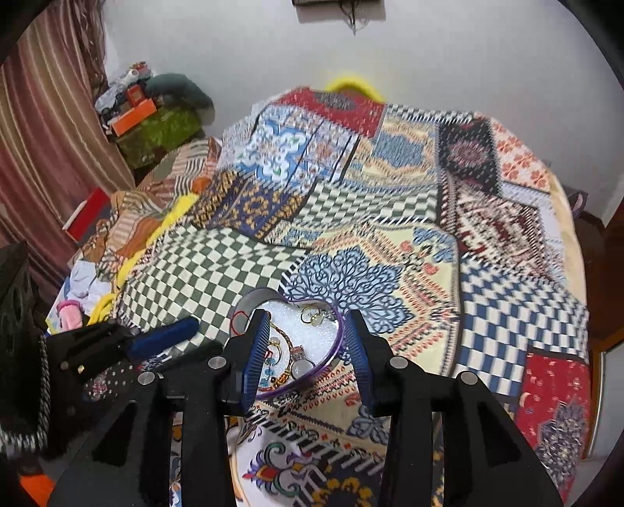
- the orange box located at (131, 113) vs the bedspread located at (390, 241) farther: the orange box
- farther target (the surface at (380, 304), the surface at (491, 225)): the surface at (491, 225)
- true distance the bedspread located at (390, 241) to the orange box located at (131, 113): 1453 millimetres
- farther-by the surface at (339, 167) vs the surface at (447, 343): 250 millimetres
- depth of the surface at (307, 453): 125 millimetres
- depth reading for the surface at (257, 276): 262 millimetres
- the surface at (257, 276) to the surface at (380, 304) dist: 135 millimetres
